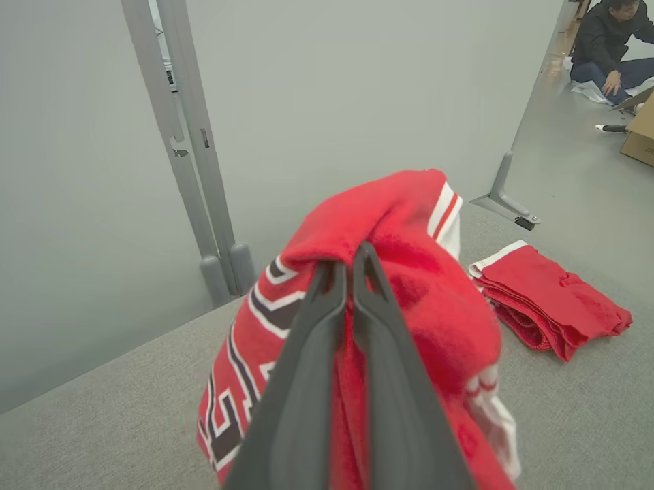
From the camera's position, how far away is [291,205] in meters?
0.77

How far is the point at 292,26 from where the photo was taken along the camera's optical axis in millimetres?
552

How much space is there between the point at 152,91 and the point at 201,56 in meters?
0.09

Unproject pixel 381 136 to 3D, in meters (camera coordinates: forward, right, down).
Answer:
(0.813, 0.135, -0.270)

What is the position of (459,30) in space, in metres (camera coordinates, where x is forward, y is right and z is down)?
(0.765, 0.318, -0.518)

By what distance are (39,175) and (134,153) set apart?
0.13 meters

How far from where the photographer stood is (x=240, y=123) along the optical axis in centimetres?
59.8

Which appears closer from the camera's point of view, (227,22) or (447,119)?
(227,22)

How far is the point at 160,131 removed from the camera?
1.721 ft

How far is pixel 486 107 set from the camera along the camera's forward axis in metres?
0.99

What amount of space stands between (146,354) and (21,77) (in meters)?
0.37

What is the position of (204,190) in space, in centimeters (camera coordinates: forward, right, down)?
(62.8, -23.0, -10.4)

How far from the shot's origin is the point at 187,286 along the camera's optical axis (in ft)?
2.37

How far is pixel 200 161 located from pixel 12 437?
0.44 m

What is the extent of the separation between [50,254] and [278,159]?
16.55 inches

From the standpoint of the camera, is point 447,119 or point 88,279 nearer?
point 88,279

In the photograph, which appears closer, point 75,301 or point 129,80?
point 129,80

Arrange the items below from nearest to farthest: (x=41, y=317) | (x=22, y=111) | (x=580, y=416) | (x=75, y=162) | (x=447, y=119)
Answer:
(x=580, y=416)
(x=22, y=111)
(x=75, y=162)
(x=41, y=317)
(x=447, y=119)

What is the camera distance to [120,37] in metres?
0.43

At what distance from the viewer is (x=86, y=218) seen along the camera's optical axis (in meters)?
0.53

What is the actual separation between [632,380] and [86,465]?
602mm

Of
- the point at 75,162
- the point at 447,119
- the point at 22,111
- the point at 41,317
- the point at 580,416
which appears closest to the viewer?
the point at 580,416

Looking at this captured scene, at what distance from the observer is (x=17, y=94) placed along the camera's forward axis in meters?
0.40
